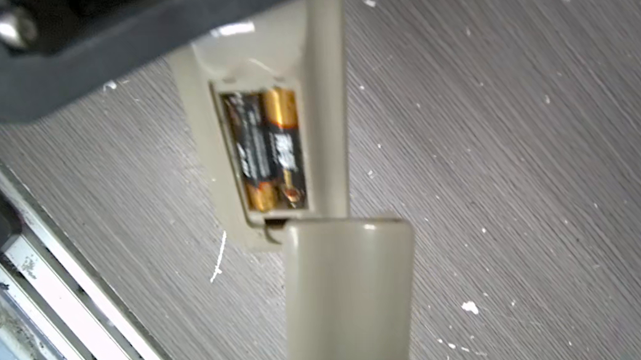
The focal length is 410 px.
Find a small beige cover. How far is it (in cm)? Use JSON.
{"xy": [347, 260], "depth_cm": 7.6}
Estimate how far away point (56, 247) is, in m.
0.302
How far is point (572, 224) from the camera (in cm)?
26.0
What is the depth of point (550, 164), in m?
0.256
